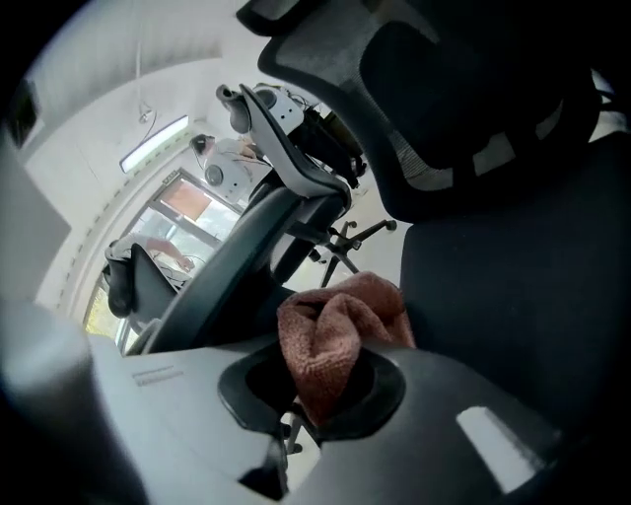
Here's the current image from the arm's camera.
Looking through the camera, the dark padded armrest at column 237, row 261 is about 0.077 m away.
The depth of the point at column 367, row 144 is 0.191 m.
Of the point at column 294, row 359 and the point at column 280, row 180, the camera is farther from the point at column 280, row 180.
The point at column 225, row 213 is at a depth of 2.689 m.
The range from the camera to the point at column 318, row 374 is 0.064 m.
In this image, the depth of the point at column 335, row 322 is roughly 0.086 m.
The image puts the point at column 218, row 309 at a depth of 0.064 m.
